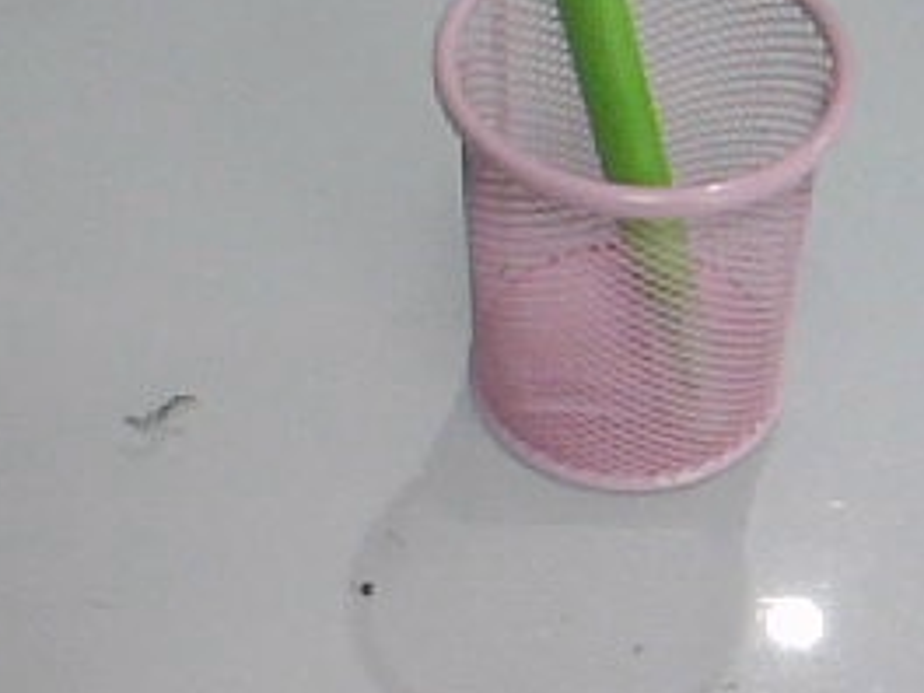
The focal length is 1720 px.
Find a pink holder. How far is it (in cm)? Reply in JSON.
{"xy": [628, 309], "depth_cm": 36.9}
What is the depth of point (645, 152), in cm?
39.0
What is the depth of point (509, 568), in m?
0.41
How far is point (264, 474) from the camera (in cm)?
41.7
